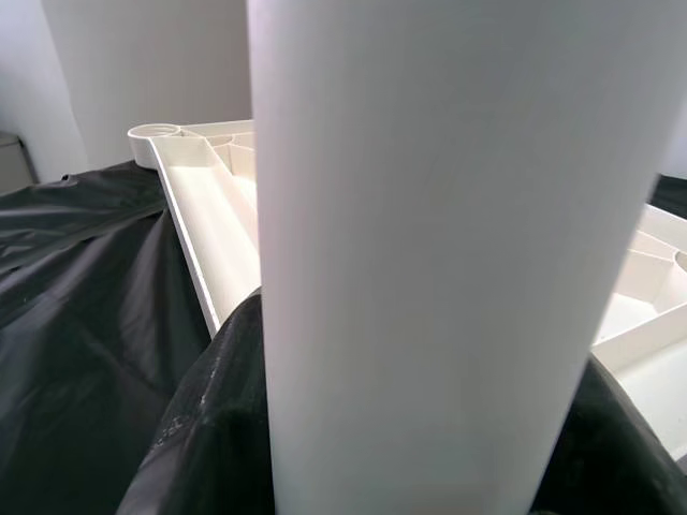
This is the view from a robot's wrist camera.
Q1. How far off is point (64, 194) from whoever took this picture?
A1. About 40.3 cm from the camera.

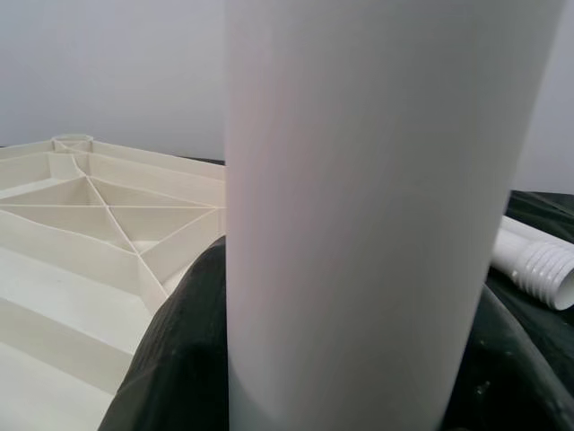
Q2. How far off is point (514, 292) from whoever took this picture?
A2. About 26.5 cm from the camera.

